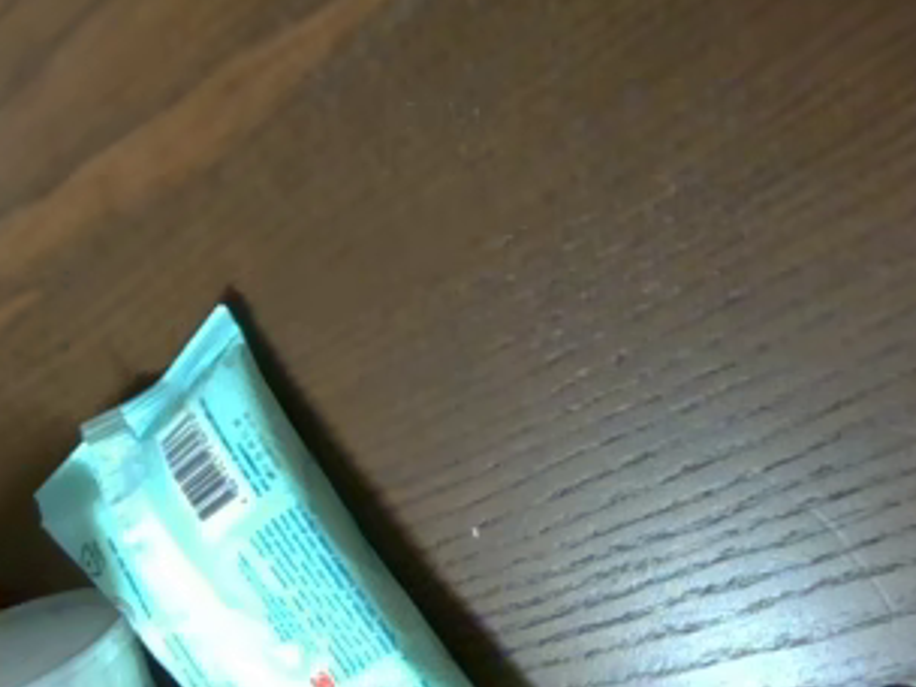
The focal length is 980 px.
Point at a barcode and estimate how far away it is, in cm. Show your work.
Position in the image: (209, 486)
Endpoints: (171, 427), (219, 507)
Size in pixels = sqrt((219 - 171)^2 + (507 - 427)^2) = 93 px
Actual size ≈ 2.3 cm
Depth = focal length * actual size / size in pixels = 980 * 2.3 / 93 = 24.2 cm
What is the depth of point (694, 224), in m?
0.18
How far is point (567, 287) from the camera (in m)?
0.20
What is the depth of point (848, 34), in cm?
16.6
